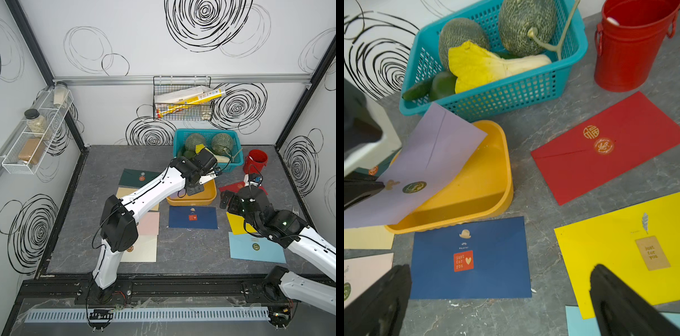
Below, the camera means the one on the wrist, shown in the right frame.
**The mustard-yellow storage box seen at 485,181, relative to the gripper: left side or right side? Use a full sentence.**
With respect to the fingers, the mustard-yellow storage box seen at 485,181 is located on the left.

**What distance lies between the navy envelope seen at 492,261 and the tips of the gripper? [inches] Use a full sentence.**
The distance from the fingertips to the navy envelope seen at 492,261 is 9.2 in.

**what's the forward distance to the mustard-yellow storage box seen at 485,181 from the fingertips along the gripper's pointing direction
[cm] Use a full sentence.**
Measured along the approach axis, the fingertips are short of the mustard-yellow storage box seen at 485,181 by 25.7 cm.

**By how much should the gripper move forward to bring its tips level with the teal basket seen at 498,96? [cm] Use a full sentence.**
Moving straight along its axis, the tool tip reaches the level of the teal basket seen at 498,96 after 31.1 cm.

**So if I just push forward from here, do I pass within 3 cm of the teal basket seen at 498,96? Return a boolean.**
False

